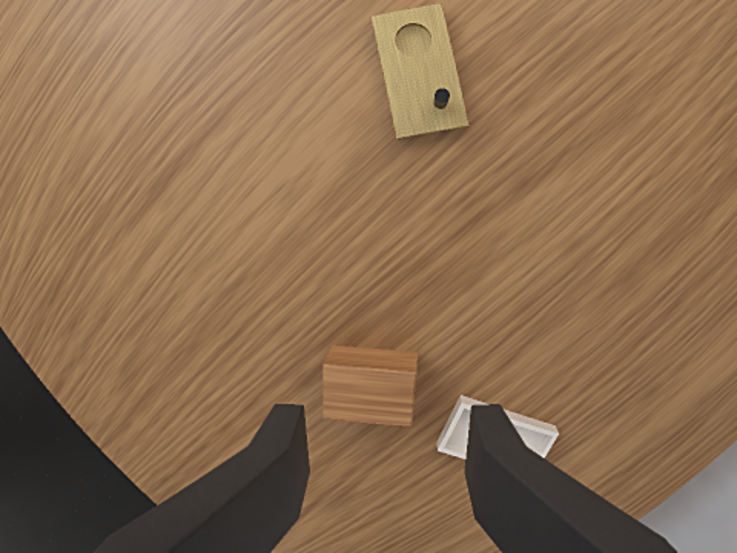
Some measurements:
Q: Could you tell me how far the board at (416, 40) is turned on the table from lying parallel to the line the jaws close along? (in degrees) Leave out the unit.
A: 79
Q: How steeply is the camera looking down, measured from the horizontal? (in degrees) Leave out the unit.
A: 75
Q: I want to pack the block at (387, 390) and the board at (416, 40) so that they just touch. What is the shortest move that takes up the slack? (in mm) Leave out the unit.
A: 139
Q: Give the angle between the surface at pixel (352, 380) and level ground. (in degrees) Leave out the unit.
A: 0
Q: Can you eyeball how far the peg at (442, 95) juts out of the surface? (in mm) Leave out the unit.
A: 28
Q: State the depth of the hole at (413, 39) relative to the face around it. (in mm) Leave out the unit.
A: 5
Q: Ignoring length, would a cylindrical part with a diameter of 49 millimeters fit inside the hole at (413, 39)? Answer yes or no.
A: No
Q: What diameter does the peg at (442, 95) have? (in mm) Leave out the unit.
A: 8
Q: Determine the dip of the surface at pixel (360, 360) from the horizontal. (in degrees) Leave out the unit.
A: 89
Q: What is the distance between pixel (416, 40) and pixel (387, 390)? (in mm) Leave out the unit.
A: 219
